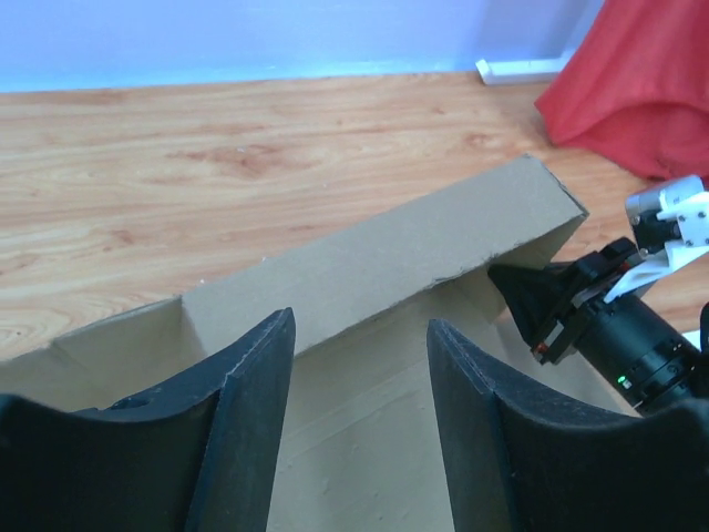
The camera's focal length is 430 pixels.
estimated depth of the point at (384, 355):
417 millimeters
estimated 3D distance, the point at (667, 389) to the point at (630, 314):
50 millimeters
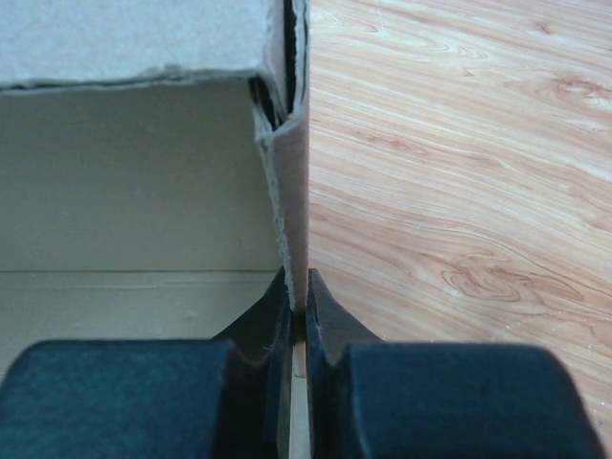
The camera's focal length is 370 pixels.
estimated depth of the point at (540, 195):
251 millimeters
estimated 3D distance, the point at (558, 265) to the point at (85, 245):
278 millimeters
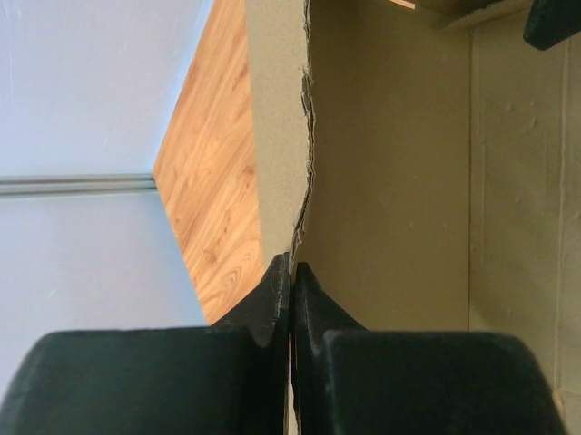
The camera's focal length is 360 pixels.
estimated depth of the point at (137, 119):
655 millimeters
estimated 3D distance, the point at (437, 112) to the point at (152, 263):
629 millimeters
